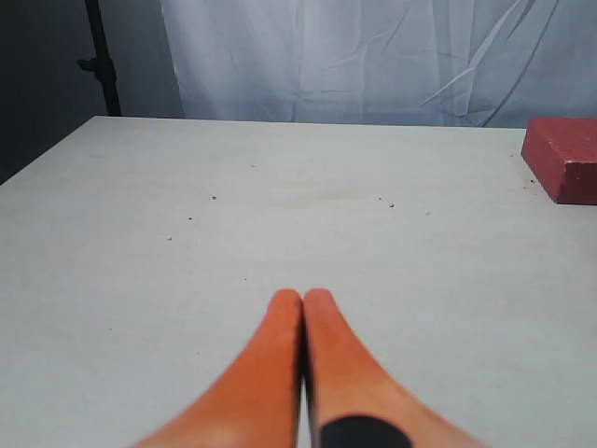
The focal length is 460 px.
How far away does the dark stand at (101, 57) sit from the point where this was shot? Reply in plain English. About 70.6 cm from the camera.
How far away does point (480, 140) sit from the point where this was shot? Reply in plain English. About 62.6 cm from the camera.
How far away does point (301, 289) sit from the point where this was shot? Reply in plain English. About 38.5 cm from the camera.
How far away does point (224, 174) sit from the point where this was shot? Reply in plain English. About 56.4 cm from the camera.
